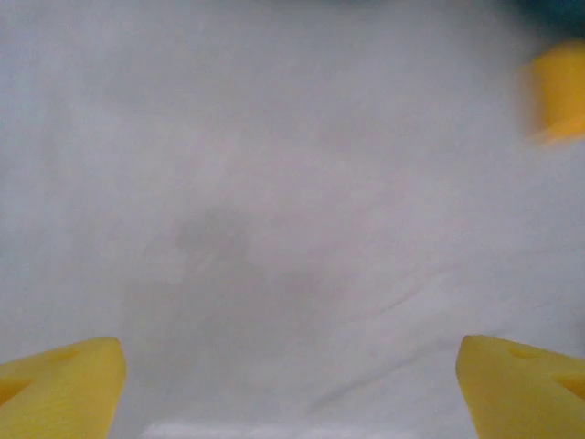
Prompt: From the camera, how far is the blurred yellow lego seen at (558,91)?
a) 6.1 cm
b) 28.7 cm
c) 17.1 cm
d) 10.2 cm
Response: c) 17.1 cm

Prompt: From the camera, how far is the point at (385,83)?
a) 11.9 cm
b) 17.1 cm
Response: b) 17.1 cm

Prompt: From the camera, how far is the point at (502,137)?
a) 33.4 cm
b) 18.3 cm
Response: b) 18.3 cm

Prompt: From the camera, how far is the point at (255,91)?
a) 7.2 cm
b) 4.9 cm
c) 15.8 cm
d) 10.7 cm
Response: c) 15.8 cm

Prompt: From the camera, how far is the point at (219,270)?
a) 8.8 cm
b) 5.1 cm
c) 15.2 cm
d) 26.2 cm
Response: c) 15.2 cm

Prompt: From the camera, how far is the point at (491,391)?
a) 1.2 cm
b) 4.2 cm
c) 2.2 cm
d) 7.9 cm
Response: d) 7.9 cm

